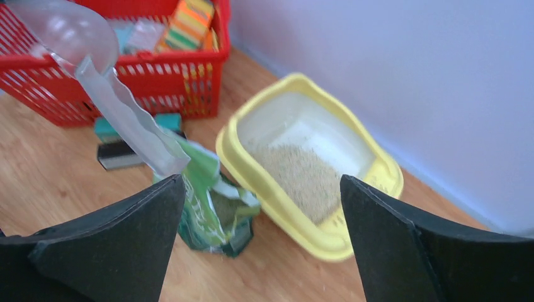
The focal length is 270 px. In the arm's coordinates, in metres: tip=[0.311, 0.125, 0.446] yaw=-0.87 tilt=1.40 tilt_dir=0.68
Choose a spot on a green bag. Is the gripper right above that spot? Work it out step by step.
Green bag: pixel (221, 207)
Going straight down, the gripper lands at: (238, 269)
Offset right in the picture ≈ -0.030 m
Offset up in the picture ≈ 0.053 m
Picture right, in the arm's axes = (cos(yaw), sin(yaw)) = (cos(-0.87), sin(-0.87)) = (0.645, -0.764)
Picture up, in the arm's axes = (-sin(yaw), cos(yaw)) = (0.764, 0.645)
Move = offset right × picture right + offset up × picture up = -0.030 × (0.645, -0.764) + 0.053 × (0.764, 0.645) = (0.021, 0.057) m
Goal = tip + move = (0.311, 0.125) + (0.021, 0.057) = (0.332, 0.182) m
Distance to move = √(0.021² + 0.057²) = 0.061 m
Lined up (within 0.02 m)? 0.061 ≥ 0.02, so no
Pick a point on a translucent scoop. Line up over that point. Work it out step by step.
Translucent scoop: pixel (69, 28)
Going straight down, the gripper lands at: (238, 269)
Offset right in the picture ≈ -0.148 m
Offset up in the picture ≈ 0.127 m
Picture right, in the arm's axes = (cos(yaw), sin(yaw)) = (cos(-0.87), sin(-0.87)) = (0.645, -0.764)
Picture up, in the arm's axes = (-sin(yaw), cos(yaw)) = (0.764, 0.645)
Move = offset right × picture right + offset up × picture up = -0.148 × (0.645, -0.764) + 0.127 × (0.764, 0.645) = (0.002, 0.195) m
Goal = tip + move = (0.311, 0.125) + (0.002, 0.195) = (0.313, 0.320) m
Distance to move = √(0.002² + 0.195²) = 0.195 m
Lined up before moving (within 0.02 m)? 0.195 ≥ 0.02, so no
